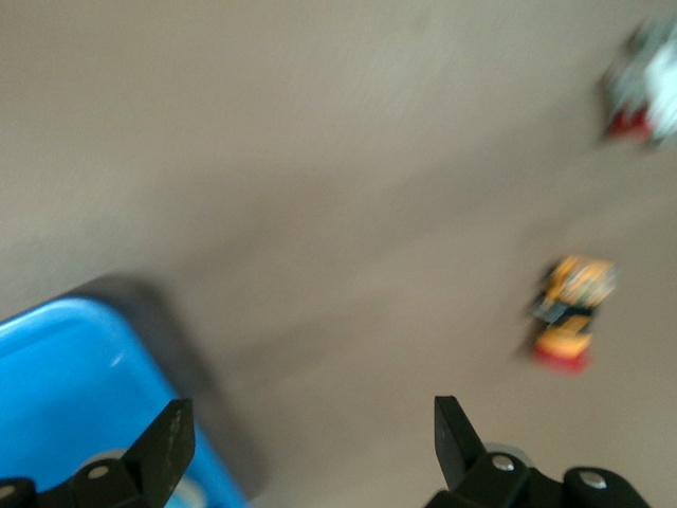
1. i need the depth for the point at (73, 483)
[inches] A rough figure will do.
I'd estimate 4 in.
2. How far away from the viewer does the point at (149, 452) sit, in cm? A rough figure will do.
Close to 11 cm.
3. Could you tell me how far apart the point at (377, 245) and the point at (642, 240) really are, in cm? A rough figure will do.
That's roughly 20 cm.
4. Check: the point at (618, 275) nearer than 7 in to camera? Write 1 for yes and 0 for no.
0
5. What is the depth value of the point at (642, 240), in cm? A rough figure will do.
It's 31 cm away.
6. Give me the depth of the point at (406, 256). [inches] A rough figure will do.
About 12 in from the camera.
